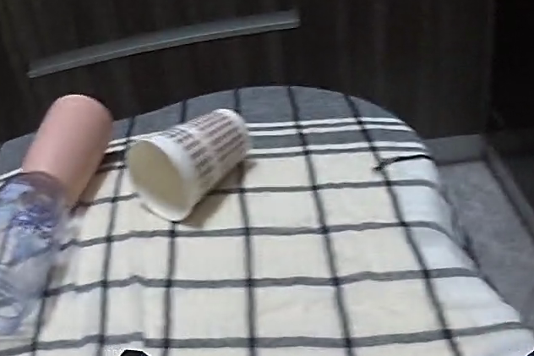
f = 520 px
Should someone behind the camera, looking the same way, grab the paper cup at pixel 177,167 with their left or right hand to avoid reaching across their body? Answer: Left
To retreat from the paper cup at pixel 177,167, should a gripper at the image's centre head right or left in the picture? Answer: Right
